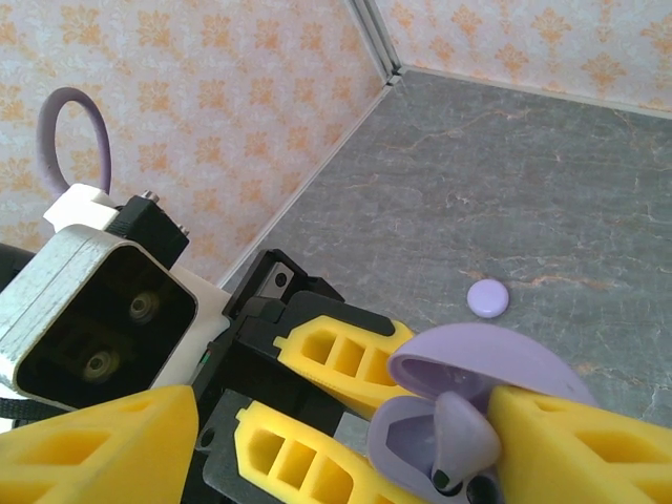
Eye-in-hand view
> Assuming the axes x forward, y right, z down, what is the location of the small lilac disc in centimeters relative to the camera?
(50.4, 18.3, 5.7)
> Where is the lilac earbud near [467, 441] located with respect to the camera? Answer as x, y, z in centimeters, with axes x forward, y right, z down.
(8.8, 2.8, 4.2)
